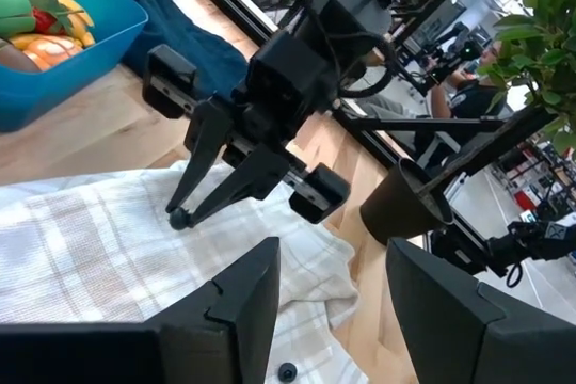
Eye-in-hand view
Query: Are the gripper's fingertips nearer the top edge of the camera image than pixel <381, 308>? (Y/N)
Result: Y
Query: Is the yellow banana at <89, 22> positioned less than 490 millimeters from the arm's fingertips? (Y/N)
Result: Y
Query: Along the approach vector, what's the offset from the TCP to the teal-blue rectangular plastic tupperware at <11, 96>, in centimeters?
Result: Approximately 13.5 centimeters
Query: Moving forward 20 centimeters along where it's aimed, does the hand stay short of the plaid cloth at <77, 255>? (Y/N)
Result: N
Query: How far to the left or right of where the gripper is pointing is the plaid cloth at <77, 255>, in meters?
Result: Left 0.155 meters
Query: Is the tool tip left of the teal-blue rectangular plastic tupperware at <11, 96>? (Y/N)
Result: N
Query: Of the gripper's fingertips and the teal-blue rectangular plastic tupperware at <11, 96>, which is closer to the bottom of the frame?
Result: The gripper's fingertips
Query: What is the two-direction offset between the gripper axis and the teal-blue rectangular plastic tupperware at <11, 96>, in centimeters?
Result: Left 20.5 centimeters, up 4.0 centimeters
